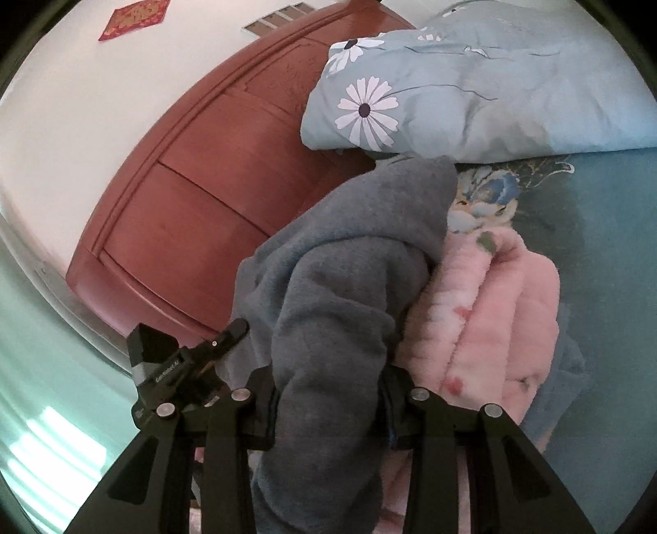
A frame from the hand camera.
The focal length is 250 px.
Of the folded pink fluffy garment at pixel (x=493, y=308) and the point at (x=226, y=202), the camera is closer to the folded pink fluffy garment at pixel (x=493, y=308).
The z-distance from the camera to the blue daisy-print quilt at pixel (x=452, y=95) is 30.4 centimeters.
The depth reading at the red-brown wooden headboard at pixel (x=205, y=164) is 50.1 centimeters.
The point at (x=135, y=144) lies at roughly 55.5 centimeters from the camera.
